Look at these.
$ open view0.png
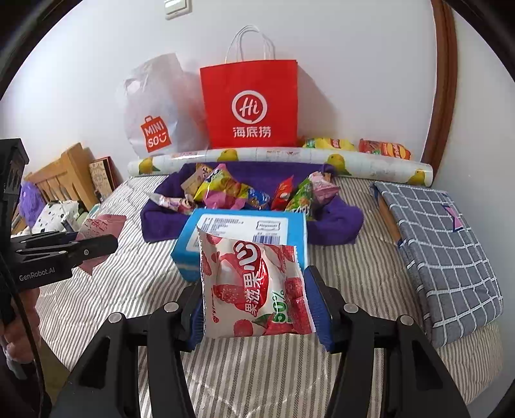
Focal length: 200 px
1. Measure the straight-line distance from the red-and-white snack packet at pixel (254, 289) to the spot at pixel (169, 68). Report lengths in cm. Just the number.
52.9
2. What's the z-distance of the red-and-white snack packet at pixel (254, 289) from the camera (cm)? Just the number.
9.7
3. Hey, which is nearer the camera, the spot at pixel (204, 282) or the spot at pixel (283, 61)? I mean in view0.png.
spot at pixel (204, 282)
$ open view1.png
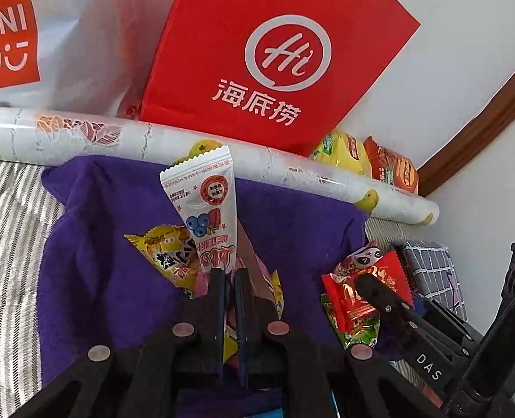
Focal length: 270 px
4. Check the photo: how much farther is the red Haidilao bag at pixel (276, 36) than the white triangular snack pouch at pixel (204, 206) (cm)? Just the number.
8.9
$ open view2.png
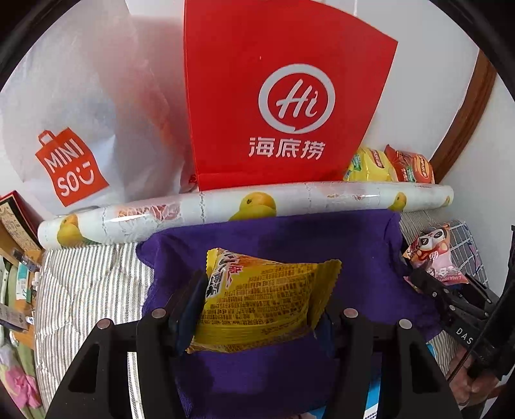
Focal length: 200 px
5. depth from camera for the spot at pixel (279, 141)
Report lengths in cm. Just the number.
21.6
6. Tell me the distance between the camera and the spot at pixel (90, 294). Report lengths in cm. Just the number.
17.7
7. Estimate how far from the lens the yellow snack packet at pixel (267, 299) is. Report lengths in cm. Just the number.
7.6
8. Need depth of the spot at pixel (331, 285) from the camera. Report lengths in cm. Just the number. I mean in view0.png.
23.4
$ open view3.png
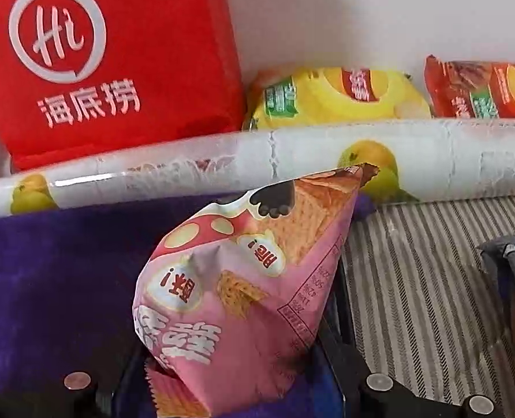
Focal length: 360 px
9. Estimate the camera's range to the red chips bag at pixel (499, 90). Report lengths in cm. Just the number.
27.6
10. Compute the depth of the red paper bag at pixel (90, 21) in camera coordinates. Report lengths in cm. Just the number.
20.0
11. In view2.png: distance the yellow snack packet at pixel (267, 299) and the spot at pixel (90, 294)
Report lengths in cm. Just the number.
24.4
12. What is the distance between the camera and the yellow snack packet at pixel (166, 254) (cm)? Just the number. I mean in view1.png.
18.2
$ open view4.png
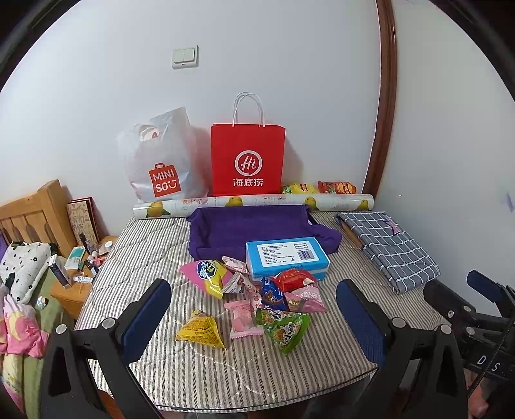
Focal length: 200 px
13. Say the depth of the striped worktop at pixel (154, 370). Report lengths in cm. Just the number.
21.1
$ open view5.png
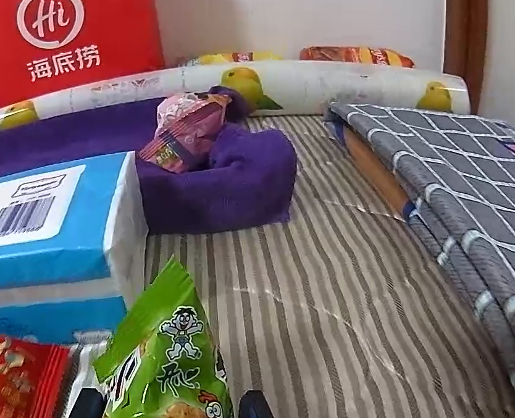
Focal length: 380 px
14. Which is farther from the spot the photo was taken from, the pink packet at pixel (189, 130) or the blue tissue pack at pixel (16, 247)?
pink packet
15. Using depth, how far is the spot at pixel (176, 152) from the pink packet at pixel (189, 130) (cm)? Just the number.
2.1
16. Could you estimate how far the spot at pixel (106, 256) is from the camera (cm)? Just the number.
13.1
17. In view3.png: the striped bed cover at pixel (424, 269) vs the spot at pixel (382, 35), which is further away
spot at pixel (382, 35)
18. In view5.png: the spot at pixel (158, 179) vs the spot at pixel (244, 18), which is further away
spot at pixel (244, 18)
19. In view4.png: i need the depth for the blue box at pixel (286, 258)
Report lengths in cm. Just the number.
37.3
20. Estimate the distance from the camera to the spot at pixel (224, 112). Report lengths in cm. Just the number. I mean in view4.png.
58.9
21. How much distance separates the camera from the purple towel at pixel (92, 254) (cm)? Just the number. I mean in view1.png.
16.2
